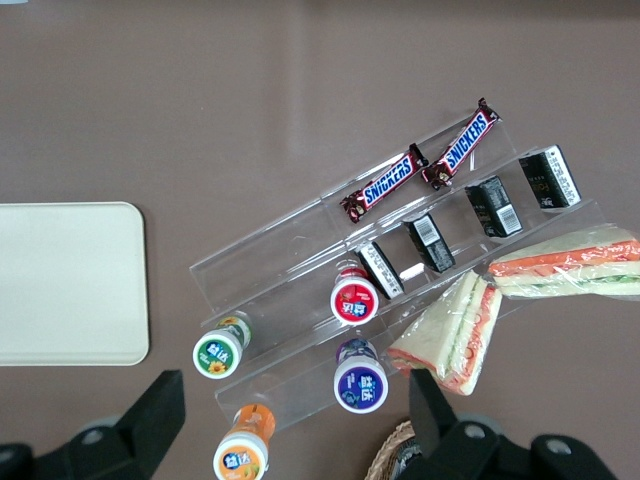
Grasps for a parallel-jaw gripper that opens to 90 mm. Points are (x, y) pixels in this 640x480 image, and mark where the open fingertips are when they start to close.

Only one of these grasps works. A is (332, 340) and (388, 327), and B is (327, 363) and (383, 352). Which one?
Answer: B

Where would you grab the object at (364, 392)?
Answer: [[325, 380], [395, 372]]

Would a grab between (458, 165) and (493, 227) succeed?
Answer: No

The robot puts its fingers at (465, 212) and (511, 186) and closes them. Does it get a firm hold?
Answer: Yes

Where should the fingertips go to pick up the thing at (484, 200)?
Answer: [[473, 226], [516, 199]]

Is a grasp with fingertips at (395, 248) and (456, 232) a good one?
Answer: Yes

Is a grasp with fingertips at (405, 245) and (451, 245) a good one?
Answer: Yes

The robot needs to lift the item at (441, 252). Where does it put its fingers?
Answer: [[408, 251], [444, 231]]

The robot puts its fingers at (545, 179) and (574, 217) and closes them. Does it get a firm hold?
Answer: No

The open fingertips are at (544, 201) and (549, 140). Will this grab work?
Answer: No

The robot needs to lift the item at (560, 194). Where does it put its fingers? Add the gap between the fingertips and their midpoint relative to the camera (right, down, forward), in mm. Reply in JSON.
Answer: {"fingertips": [[521, 186], [579, 169]], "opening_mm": 78, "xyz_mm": [299, -83, 507]}

